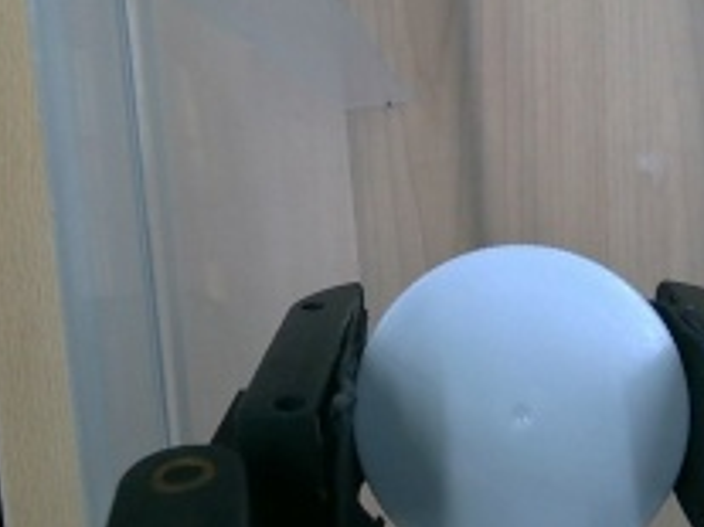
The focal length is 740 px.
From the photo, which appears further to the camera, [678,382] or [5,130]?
[5,130]

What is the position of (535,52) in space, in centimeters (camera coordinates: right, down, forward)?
(4.2, -4.8, 16.4)

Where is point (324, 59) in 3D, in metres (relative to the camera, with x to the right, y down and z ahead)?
(-0.006, -0.047, 0.176)

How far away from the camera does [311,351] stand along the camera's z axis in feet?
0.283

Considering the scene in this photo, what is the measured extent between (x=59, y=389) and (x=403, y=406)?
135 mm

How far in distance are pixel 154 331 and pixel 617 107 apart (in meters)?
0.123

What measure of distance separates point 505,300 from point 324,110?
0.101m

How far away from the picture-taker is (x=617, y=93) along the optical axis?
0.160m

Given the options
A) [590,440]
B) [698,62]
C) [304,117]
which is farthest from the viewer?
[304,117]

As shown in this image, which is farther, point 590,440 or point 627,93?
point 627,93

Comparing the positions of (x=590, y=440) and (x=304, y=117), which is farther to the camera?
(x=304, y=117)

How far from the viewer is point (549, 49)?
164 mm

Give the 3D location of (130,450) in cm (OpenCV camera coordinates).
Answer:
(-5.5, 4.7, 19.2)

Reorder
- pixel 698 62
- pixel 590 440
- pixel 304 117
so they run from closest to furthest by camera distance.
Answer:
1. pixel 590 440
2. pixel 698 62
3. pixel 304 117

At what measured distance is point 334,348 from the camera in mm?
87

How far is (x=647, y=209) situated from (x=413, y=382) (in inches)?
3.83

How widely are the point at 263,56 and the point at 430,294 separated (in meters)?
0.108

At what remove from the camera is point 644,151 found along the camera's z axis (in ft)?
0.523

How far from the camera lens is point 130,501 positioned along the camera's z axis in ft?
0.219

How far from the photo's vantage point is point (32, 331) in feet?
0.647

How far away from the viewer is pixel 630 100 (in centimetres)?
16.0

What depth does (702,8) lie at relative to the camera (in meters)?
0.155

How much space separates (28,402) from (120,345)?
1.17 inches
